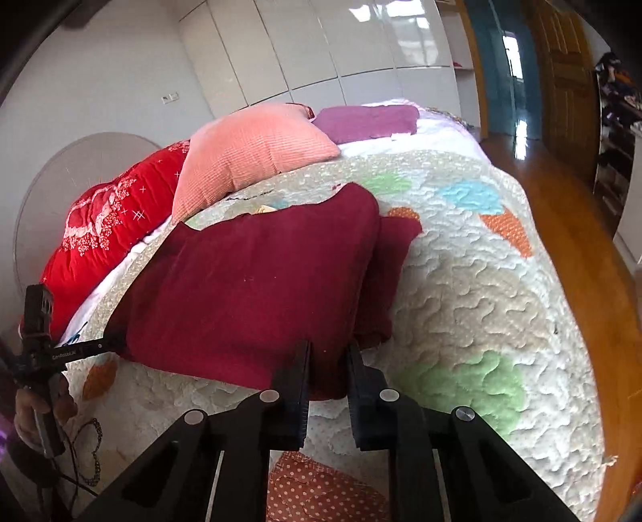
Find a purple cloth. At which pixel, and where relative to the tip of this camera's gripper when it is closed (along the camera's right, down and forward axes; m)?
[369,120], offset (0.134, -0.508, 0.463)

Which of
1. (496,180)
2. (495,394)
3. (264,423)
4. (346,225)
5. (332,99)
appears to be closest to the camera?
(264,423)

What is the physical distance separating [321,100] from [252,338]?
6.516 feet

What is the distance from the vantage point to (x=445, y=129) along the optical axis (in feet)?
1.66

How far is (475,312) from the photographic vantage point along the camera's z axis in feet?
0.54

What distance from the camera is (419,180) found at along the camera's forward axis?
32.5 centimetres

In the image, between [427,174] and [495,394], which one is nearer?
[495,394]

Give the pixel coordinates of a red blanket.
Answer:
(108,225)

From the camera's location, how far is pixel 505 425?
10.3 cm

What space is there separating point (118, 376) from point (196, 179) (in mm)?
421

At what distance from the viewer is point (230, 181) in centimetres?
48.9

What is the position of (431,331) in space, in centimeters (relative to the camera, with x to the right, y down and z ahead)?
(8.1, 3.4, 16.9)

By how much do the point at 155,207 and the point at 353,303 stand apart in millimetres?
696

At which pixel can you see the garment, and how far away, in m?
(257, 281), 0.215 m

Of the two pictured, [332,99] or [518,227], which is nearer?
[518,227]

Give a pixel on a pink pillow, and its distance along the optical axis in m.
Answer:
(248, 152), 0.453 m

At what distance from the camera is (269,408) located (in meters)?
0.07

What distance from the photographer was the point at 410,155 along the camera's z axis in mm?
405

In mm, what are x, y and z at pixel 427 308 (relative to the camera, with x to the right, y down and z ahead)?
(83, 18, 184)

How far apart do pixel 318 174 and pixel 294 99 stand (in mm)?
1706

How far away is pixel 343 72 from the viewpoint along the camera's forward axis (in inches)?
51.34

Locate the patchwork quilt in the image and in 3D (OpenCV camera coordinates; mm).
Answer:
[481, 305], at (126, 16, 166)
